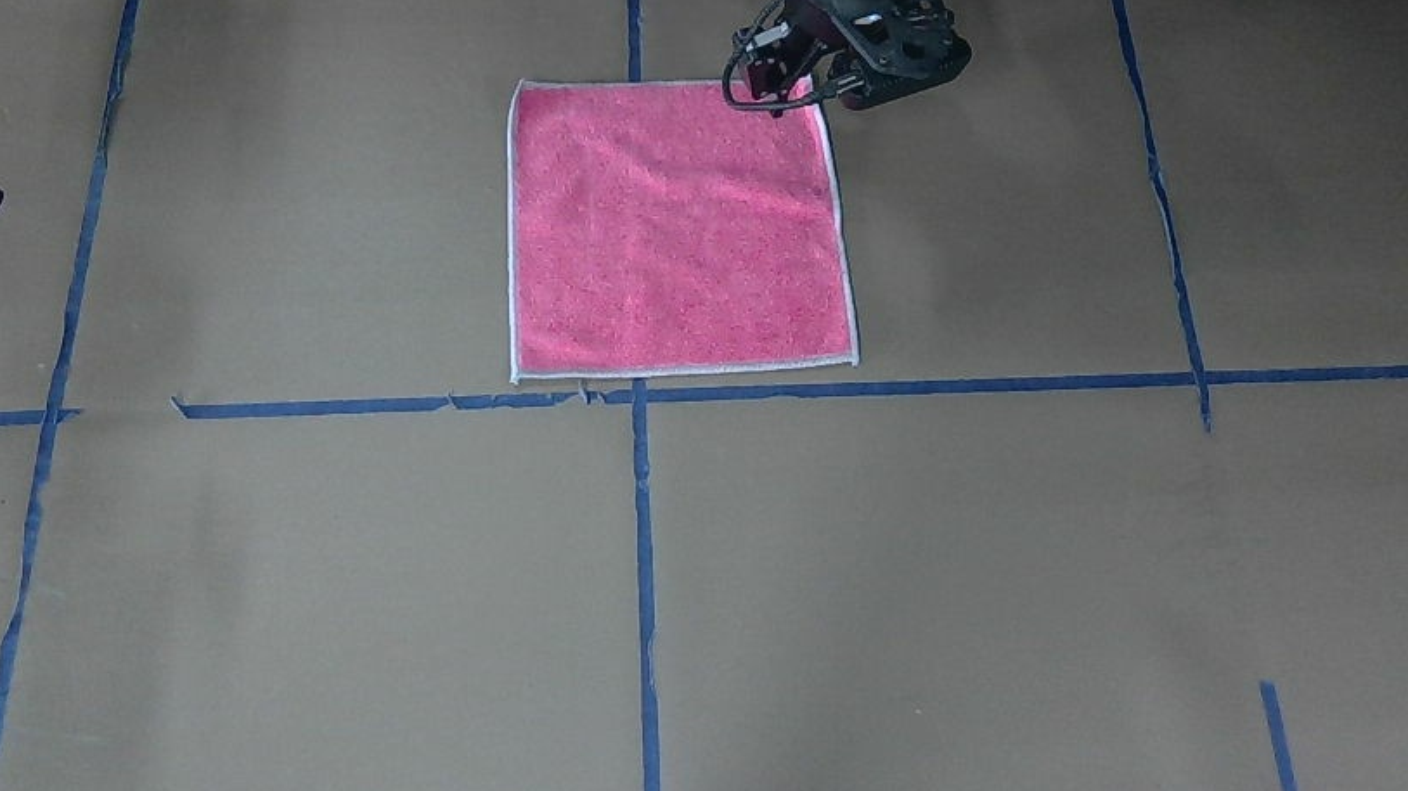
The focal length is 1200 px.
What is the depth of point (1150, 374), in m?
0.86
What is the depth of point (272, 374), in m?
0.83
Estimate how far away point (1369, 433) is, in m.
0.85
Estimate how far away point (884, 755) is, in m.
0.74
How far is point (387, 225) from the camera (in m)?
0.88
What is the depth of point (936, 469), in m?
0.82
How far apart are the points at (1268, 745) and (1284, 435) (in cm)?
20.9
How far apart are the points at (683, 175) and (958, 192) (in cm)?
21.1
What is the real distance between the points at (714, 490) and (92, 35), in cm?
59.9
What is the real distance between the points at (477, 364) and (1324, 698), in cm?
60.3
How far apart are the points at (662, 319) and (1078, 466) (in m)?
0.31
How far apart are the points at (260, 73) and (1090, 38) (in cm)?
65.9
